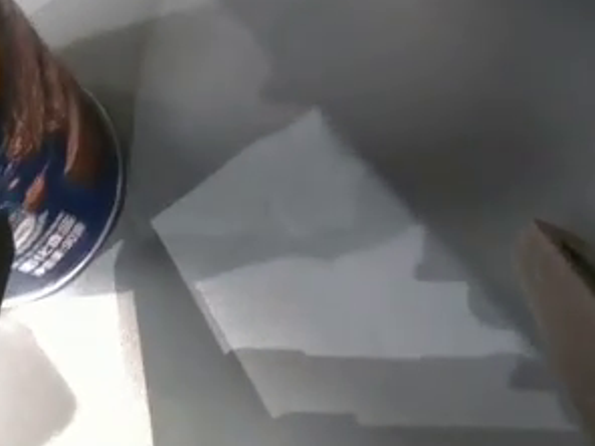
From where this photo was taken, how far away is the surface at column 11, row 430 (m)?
0.167
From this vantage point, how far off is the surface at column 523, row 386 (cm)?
16.5
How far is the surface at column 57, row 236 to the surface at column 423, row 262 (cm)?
9.1
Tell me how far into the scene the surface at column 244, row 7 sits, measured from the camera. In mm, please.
194
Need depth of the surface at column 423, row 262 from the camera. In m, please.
0.173
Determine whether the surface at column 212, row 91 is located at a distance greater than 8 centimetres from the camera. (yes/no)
Yes.
